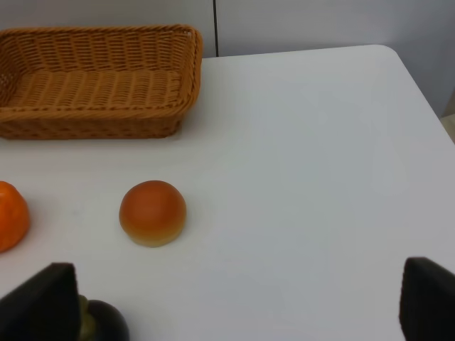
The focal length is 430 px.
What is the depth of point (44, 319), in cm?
9.6
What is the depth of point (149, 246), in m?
0.437
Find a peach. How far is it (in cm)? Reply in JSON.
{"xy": [152, 212], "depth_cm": 41.2}
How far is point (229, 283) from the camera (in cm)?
41.3
